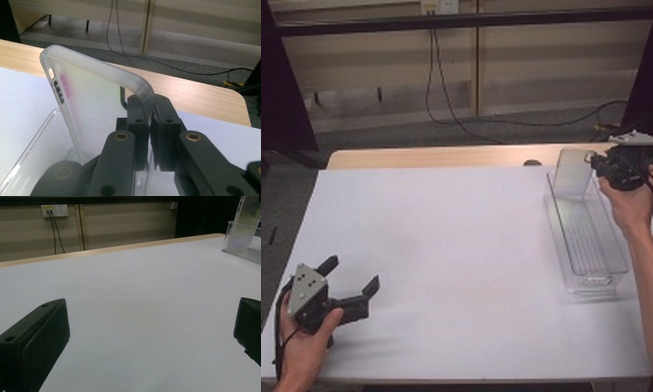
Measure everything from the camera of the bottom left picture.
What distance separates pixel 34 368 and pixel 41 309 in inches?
1.01

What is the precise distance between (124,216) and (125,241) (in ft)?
0.77

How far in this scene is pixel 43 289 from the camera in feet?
0.94

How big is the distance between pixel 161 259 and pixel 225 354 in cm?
25.9

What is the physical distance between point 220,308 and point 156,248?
0.26 meters

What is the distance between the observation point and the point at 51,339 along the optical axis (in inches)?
3.02

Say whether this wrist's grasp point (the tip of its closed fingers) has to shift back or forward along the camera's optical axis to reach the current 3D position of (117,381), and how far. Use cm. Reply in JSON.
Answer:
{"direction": "forward", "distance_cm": 4.7}

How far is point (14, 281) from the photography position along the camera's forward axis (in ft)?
1.01

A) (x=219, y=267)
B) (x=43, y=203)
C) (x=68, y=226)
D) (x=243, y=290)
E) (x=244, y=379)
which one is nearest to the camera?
(x=244, y=379)

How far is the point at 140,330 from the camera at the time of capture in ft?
0.70

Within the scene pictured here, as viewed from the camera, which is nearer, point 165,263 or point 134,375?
point 134,375

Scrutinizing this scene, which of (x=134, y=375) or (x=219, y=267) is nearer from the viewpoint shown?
(x=134, y=375)

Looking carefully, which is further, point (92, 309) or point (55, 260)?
point (55, 260)

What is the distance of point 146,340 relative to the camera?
200 mm

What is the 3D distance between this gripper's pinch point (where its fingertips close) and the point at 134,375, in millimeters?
87

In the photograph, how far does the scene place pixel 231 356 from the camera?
0.18 meters

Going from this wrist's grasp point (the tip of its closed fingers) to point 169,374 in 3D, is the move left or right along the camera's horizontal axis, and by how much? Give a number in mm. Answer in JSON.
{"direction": "right", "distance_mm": 25}

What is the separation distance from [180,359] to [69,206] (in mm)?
1423

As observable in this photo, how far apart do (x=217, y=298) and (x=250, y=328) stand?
21.2 centimetres

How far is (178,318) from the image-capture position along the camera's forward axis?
23.4 cm

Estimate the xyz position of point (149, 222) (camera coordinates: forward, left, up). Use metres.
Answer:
(1.719, -0.180, 0.696)

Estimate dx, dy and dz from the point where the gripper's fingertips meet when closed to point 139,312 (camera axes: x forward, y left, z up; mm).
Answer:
(129, 0, -18)

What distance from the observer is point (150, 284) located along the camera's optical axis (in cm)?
30.7

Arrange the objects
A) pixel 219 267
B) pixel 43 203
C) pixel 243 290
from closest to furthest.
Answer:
pixel 243 290 → pixel 219 267 → pixel 43 203

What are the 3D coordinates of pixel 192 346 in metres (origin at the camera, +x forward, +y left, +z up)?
(0.194, -0.068, -0.058)

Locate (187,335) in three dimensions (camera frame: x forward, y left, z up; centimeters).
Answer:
(20.8, -6.7, -4.9)

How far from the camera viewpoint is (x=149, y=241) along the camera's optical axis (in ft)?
6.00
